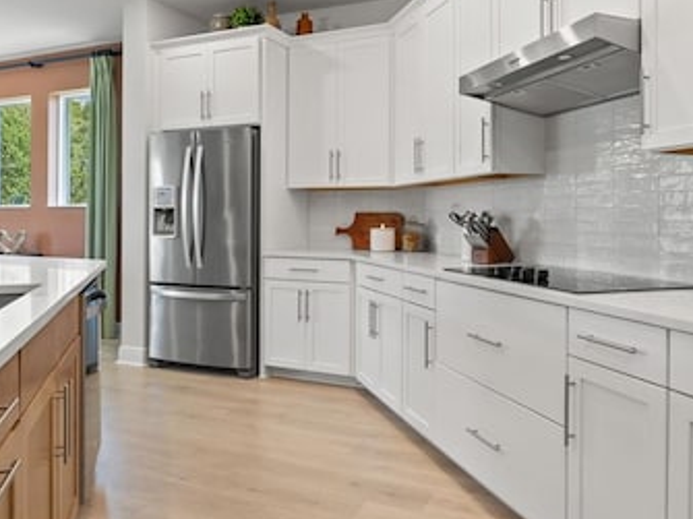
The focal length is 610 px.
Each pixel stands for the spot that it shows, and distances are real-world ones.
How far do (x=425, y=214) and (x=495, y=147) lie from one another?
1495 mm

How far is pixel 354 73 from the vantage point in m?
4.19

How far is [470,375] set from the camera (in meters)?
2.50

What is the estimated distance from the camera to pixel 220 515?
2.37m

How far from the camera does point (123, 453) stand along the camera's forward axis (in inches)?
117

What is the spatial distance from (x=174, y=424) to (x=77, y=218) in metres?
3.64

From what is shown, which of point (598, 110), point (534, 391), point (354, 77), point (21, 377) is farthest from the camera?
point (354, 77)

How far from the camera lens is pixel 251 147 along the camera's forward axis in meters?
4.25

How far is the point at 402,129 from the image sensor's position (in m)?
3.88

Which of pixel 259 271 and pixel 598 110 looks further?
pixel 259 271

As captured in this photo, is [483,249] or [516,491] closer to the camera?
[516,491]

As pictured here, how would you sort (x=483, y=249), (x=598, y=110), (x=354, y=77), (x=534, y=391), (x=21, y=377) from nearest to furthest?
(x=21, y=377) < (x=534, y=391) < (x=598, y=110) < (x=483, y=249) < (x=354, y=77)

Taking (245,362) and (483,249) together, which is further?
(245,362)

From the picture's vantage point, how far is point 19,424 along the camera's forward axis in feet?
4.51

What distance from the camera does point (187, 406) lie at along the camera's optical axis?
369cm

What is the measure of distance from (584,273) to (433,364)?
2.67 ft

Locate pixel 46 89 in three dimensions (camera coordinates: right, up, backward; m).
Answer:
(-3.03, 1.75, -6.33)

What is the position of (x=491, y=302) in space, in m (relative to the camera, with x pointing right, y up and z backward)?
(0.56, -0.16, -2.31)

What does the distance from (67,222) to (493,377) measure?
209 inches

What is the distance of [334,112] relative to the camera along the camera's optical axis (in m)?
4.32

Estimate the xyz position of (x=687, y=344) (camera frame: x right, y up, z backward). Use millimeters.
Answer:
(815, -200, -1397)

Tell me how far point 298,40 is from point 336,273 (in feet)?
5.86

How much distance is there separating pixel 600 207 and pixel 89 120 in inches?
196
